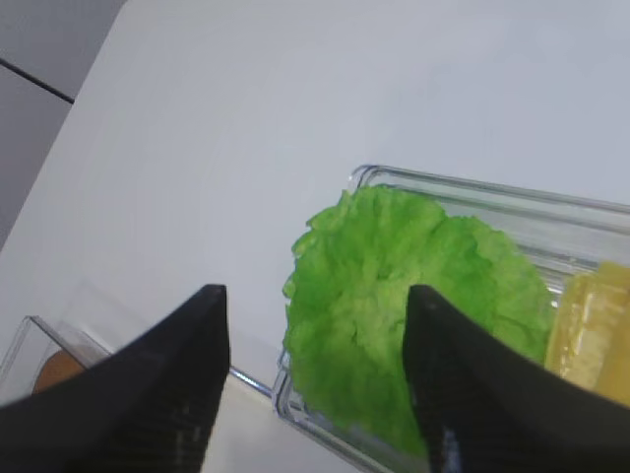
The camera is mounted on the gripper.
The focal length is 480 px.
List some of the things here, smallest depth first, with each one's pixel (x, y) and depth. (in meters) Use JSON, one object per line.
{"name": "clear plastic container", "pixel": [563, 236], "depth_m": 0.228}
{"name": "green lettuce", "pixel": [357, 262], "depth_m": 0.235}
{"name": "clear plastic container", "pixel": [34, 343], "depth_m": 0.434}

